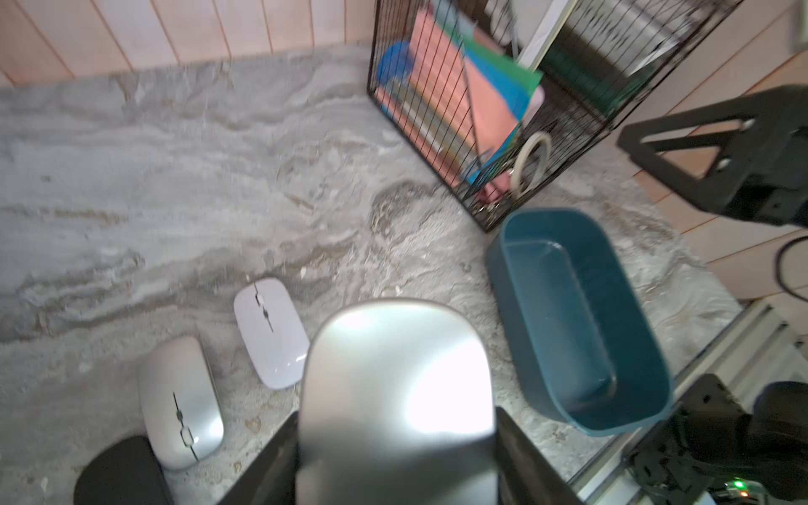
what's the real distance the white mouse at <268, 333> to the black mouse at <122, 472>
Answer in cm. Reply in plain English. Going straight from the white mouse at <268, 333> to the black mouse at <122, 472> covers 14.9 centimetres.
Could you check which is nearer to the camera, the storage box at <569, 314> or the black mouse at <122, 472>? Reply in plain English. Between the black mouse at <122, 472> and the storage box at <569, 314>, the nearer to the camera turns out to be the black mouse.
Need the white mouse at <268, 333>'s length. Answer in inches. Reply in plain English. At full length, the white mouse at <268, 333> measures close to 4.4 inches.
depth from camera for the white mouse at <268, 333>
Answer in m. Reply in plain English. The white mouse at <268, 333> has a depth from the camera of 0.291 metres.
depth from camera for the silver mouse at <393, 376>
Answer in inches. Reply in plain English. Along the camera's viewing axis, the silver mouse at <393, 376> is 2.9 inches out.
